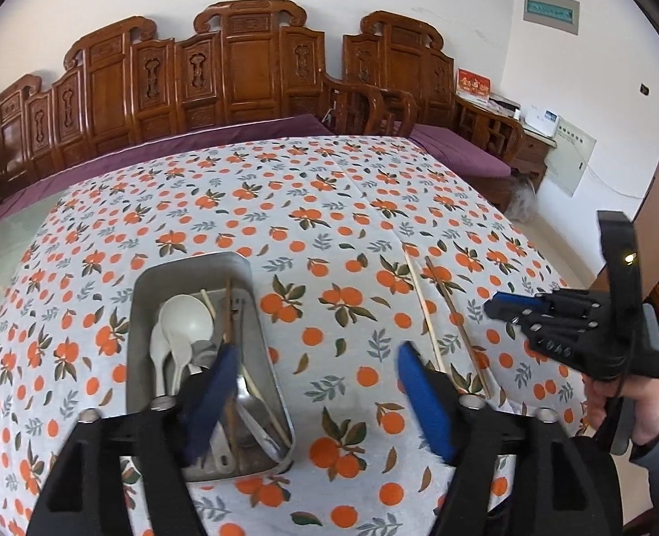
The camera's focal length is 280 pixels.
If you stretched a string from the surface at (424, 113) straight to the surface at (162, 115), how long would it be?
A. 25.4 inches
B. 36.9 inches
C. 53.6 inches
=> C.
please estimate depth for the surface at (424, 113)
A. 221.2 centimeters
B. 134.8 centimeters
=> B.
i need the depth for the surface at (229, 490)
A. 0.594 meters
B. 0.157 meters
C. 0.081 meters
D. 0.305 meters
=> B.
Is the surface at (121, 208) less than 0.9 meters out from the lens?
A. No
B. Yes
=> B.
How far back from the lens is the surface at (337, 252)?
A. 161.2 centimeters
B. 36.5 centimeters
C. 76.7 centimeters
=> B.
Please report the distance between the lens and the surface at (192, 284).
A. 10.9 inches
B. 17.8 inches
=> A.
